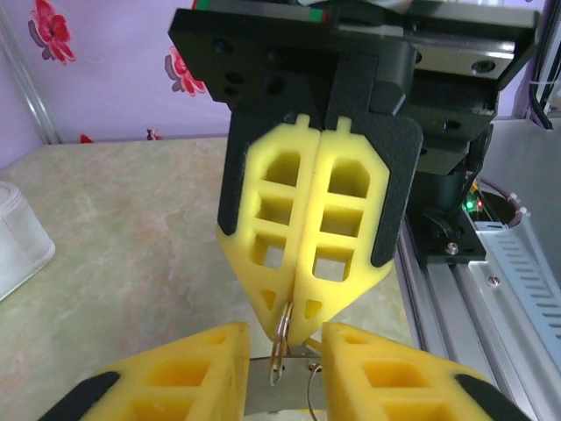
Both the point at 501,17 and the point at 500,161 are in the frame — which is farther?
the point at 500,161

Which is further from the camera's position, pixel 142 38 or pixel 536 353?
pixel 142 38

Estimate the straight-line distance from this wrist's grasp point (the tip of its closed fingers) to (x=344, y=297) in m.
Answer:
0.018

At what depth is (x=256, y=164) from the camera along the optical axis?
98 mm

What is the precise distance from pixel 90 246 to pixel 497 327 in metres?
0.461

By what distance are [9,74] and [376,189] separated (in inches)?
35.01

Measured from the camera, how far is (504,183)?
0.476 m

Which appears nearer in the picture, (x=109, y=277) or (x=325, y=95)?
(x=325, y=95)

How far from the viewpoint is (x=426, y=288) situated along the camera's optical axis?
1.126 ft

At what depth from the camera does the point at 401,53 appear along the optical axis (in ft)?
0.296

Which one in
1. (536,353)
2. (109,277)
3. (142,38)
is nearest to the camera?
(536,353)

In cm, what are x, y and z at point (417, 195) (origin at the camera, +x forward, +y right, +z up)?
(40.6, 16.2, 1.8)

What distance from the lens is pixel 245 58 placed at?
0.346 ft

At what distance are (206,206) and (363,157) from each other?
0.424 meters

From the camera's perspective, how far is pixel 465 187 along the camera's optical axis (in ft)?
1.301

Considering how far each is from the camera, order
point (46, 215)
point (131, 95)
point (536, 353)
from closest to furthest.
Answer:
point (536, 353) < point (46, 215) < point (131, 95)

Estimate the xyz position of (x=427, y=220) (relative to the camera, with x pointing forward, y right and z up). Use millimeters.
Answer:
(406, 173, -12)

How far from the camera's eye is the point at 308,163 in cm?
9.5

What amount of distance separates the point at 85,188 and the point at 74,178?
5.8 centimetres

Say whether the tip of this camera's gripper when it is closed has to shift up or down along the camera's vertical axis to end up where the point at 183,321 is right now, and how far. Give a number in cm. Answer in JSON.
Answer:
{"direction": "down", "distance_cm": 7.7}

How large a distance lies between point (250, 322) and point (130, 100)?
0.618 metres

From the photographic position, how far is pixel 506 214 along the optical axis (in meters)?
0.419

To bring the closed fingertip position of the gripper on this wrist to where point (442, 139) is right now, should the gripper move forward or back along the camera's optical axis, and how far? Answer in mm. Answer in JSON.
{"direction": "forward", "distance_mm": 36}

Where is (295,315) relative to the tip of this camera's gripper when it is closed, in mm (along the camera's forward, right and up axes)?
(5, 3, -1)

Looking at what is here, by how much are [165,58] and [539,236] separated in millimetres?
689

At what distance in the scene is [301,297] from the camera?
0.099m

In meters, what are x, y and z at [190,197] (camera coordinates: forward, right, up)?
(0.521, -0.136, 0.019)
